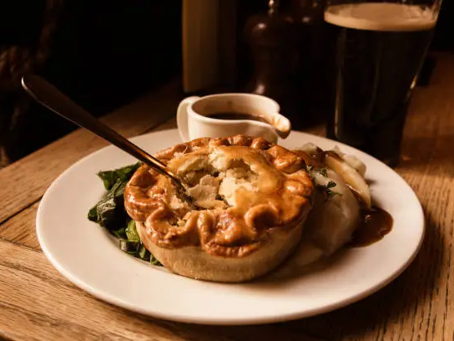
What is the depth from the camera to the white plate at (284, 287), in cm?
33.5
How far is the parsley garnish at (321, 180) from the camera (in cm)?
38.1
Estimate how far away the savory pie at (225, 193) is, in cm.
34.9
